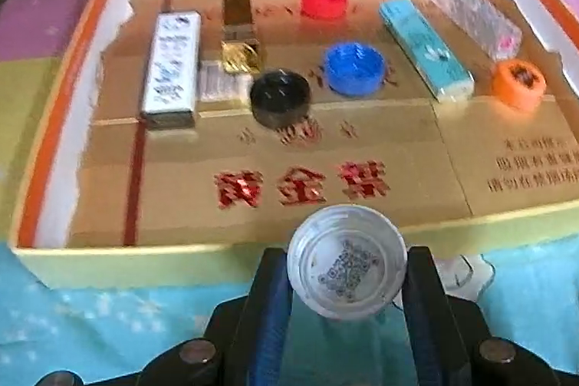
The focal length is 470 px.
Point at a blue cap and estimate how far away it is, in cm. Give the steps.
Pixel: (352, 65)
Endpoints: (324, 69), (386, 69)
Size in pixels = 386 − 324 = 62 px
True size ≈ 3.2 cm
Depth = focal length × true size / size in pixels = 470 × 3.2 / 62 = 24.3 cm
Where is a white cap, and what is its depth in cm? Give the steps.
Pixel: (347, 252)
Endpoints: (346, 205), (346, 318)
Size in pixels = 318 − 205 = 113 px
True size ≈ 3.0 cm
Depth = focal length × true size / size in pixels = 470 × 3.0 / 113 = 12.5 cm
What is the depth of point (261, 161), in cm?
21.1
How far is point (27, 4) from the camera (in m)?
0.285
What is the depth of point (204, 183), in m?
0.201
